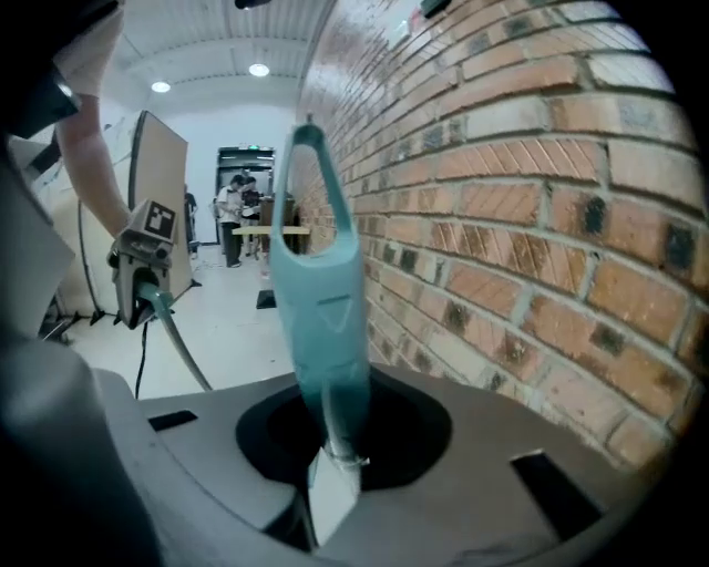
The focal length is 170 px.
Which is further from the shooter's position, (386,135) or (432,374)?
(386,135)

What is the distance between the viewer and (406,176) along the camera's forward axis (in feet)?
1.01

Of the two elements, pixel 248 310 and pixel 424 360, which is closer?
pixel 424 360

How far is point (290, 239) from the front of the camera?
201.3cm

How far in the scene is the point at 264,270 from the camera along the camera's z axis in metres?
1.76

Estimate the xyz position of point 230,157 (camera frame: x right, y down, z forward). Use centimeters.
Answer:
(-377.9, -396.3, 393.2)

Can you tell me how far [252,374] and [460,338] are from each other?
3.367 ft

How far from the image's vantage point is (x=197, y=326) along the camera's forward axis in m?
1.07

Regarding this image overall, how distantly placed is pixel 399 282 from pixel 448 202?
0.19m

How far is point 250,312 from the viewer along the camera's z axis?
1382mm

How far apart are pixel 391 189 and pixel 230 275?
2600 mm

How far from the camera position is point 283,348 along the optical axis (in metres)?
1.04

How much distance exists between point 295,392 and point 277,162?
20.746 ft

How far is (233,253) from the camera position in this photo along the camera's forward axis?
2599 mm

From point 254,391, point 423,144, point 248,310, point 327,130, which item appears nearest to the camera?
point 254,391

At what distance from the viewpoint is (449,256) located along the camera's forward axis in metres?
0.24

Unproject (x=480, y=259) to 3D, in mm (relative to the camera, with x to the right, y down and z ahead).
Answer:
(179, -30, 193)
